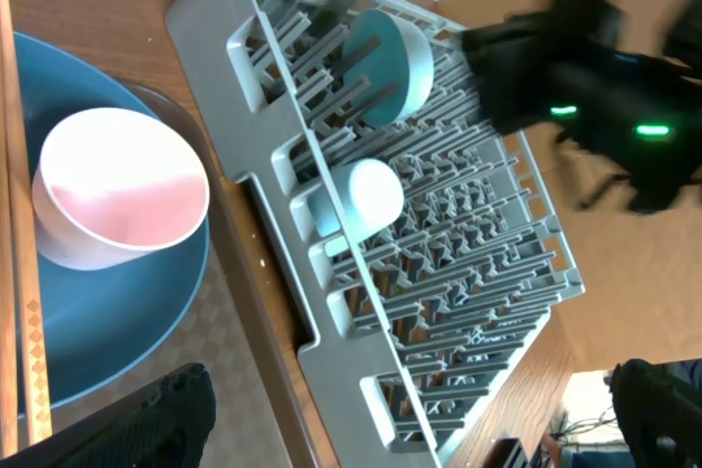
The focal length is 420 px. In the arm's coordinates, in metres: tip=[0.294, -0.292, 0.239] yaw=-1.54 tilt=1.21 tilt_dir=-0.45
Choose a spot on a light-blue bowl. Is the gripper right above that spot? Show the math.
Light-blue bowl: at (113, 307)
Spot straight below the gripper: (60, 435)
Offset right in the picture ≈ -0.001 m
Offset up in the picture ≈ 0.070 m
Picture right, in the arm's axes = (cos(yaw), sin(yaw)) = (cos(-1.54), sin(-1.54)) = (0.031, -1.000)
Picture up, in the arm's axes = (-sin(yaw), cos(yaw)) = (1.000, 0.031)
Move = offset right * picture right + offset up * picture up = -0.001 * (0.031, -1.000) + 0.070 * (1.000, 0.031) = (0.070, 0.003) m
Goal = tip + move = (0.294, -0.292) + (0.070, 0.003) = (0.364, -0.289) m
Length of the move = sqrt(0.070^2 + 0.003^2) = 0.070 m
Lined up (within 0.02 m)? 0.070 >= 0.02, so no
